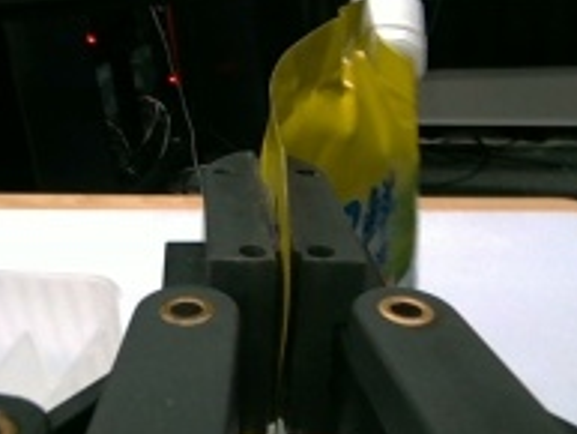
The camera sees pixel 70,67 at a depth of 154 cm.
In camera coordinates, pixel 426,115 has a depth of 175 cm.
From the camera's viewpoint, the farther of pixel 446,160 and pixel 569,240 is pixel 446,160.
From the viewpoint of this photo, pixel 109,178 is 174 cm away.
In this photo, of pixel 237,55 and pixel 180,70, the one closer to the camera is pixel 237,55.
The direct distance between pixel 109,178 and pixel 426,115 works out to 86 cm.
